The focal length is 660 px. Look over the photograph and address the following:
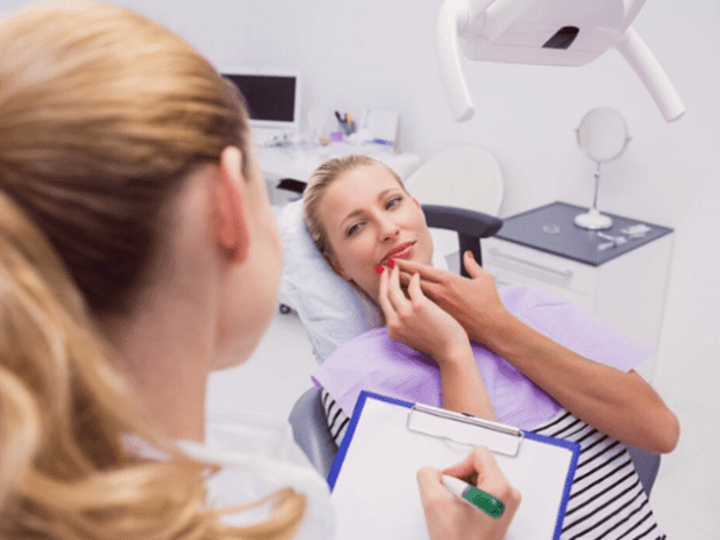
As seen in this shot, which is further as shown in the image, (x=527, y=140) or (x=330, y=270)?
(x=527, y=140)

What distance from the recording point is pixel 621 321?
7.54 ft

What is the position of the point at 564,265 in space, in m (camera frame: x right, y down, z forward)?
(0.66, -0.01, 2.13)

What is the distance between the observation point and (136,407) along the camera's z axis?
0.41 meters

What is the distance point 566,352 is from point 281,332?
2008 mm

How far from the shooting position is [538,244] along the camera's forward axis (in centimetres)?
219

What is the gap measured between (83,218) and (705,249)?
2.35 m

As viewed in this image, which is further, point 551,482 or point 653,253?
point 653,253

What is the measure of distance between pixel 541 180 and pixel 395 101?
84cm

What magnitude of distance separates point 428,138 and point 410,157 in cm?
13

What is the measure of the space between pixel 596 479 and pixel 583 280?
3.75 feet

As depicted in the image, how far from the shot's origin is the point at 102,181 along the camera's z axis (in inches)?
15.3

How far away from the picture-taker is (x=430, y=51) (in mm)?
2892

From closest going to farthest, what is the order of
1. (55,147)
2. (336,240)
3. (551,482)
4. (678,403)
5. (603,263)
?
(55,147) < (551,482) < (336,240) < (603,263) < (678,403)

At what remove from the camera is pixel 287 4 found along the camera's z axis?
3492 mm

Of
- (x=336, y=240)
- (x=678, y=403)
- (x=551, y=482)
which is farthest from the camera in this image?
(x=678, y=403)

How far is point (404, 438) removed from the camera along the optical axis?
3.18ft

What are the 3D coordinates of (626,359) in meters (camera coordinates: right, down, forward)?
(0.48, 0.16, 1.19)

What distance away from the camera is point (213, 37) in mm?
3877

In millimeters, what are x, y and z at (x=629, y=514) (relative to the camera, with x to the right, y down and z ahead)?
(427, 389, 1054)

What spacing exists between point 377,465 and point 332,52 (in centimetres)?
275

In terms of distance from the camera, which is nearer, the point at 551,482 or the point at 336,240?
the point at 551,482

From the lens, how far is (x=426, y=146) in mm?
3091
